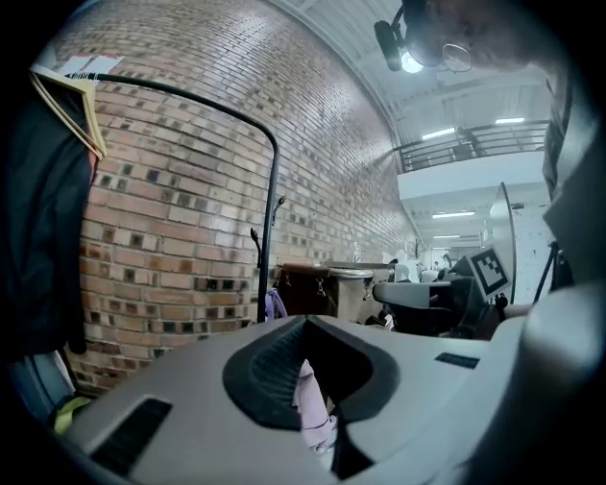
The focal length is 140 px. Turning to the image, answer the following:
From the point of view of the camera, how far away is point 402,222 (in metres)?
2.982

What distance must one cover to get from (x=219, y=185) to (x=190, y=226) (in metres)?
0.205

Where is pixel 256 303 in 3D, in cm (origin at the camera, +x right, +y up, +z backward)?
(-21.9, -28.7, -64.1)

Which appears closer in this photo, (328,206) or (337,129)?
(328,206)

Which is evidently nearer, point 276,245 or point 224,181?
point 224,181

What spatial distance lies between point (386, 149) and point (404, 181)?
36.06 inches

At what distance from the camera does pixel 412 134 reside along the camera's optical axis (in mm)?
3616

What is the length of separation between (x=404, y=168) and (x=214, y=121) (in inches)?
168.35

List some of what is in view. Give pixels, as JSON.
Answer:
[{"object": "black rail", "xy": [188, 95]}]

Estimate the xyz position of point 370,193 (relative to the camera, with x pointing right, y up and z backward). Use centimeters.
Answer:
(81.2, 59.5, -161.3)

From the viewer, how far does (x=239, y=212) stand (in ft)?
1.987

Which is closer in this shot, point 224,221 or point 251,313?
point 224,221

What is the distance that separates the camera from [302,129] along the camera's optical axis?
879mm

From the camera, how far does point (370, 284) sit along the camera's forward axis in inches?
18.23

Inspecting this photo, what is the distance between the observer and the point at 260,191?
676 millimetres

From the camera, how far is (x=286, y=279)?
62.9 centimetres

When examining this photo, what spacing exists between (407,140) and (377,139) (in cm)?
320.7

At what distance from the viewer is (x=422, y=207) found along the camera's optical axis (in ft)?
10.540
